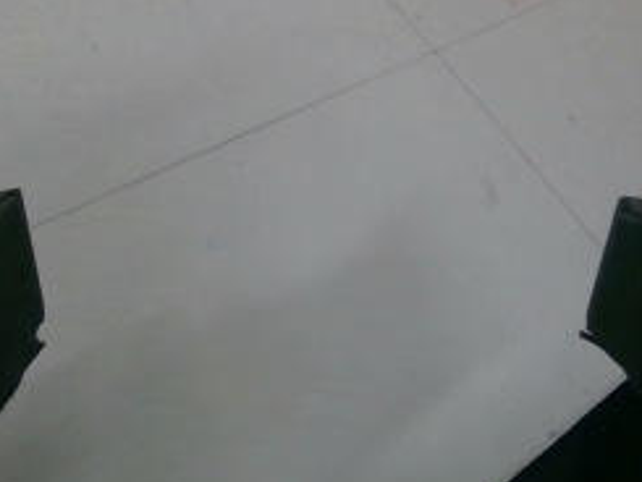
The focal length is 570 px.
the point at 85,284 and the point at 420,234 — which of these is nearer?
the point at 85,284

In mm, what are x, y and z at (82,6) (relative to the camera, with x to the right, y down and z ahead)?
(-68, -67, 161)

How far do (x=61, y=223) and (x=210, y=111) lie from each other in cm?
5.1

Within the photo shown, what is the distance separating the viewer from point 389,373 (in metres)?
0.136

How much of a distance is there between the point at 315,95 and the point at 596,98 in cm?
9.7

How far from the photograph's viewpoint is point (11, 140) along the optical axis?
5.42 inches

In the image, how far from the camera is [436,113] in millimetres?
176

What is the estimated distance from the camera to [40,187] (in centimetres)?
13.4

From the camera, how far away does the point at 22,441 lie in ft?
0.359

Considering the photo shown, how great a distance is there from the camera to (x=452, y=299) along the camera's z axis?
0.489ft

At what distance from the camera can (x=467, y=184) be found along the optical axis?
0.548 feet

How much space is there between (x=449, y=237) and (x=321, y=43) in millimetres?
72

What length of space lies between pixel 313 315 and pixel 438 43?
105mm

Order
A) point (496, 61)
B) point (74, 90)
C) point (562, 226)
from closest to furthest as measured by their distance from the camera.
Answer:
point (74, 90), point (562, 226), point (496, 61)

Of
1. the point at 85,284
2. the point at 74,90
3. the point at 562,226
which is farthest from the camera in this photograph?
the point at 562,226

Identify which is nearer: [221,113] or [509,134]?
[221,113]

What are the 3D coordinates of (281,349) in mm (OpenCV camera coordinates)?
(-9, 25, 132)

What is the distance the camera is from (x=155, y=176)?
143mm

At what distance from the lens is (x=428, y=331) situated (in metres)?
0.144

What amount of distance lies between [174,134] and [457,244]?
0.267 feet

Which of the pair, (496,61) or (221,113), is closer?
(221,113)

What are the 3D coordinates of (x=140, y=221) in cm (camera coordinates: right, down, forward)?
(-4.4, -0.5, 13.7)

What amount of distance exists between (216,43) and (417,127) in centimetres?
6.4
